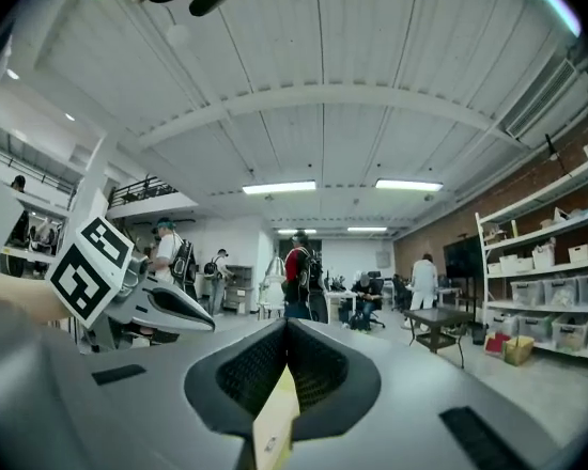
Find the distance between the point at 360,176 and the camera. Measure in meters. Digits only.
2.79

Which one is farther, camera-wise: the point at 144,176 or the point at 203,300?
point at 144,176

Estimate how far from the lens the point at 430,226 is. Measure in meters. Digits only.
3.79

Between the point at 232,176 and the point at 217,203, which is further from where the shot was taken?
point at 217,203

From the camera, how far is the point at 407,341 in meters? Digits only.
2.05

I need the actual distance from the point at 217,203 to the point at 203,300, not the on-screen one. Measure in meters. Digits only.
2.59

